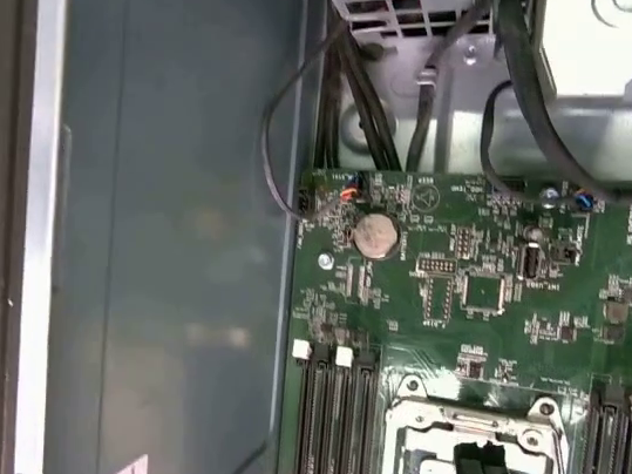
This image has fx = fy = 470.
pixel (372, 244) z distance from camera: 20.4 cm.
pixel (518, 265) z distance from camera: 19.3 cm.
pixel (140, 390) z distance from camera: 12.6 cm.
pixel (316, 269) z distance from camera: 21.7 cm.
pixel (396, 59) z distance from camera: 21.3 cm.
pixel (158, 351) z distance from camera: 13.3 cm.
